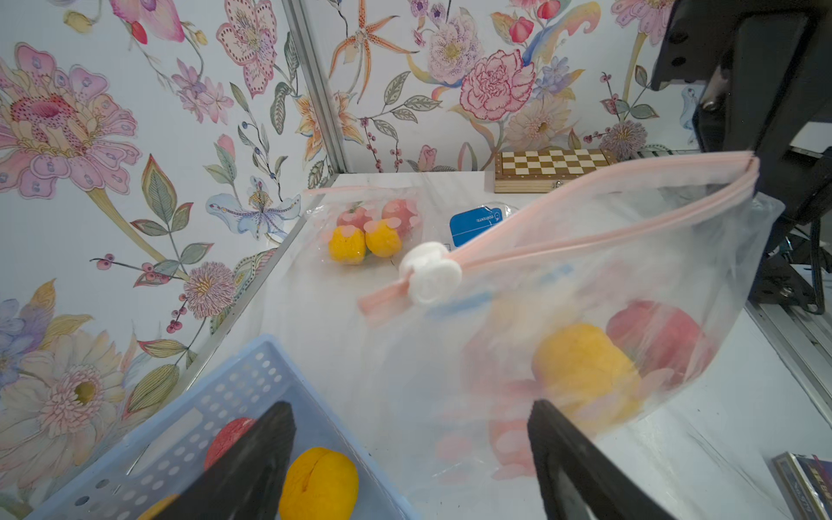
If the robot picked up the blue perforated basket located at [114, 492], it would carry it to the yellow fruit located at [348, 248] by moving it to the right in the frame.
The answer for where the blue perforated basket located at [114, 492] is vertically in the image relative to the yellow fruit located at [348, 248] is down.
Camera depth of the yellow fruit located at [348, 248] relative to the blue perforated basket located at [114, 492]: farther.
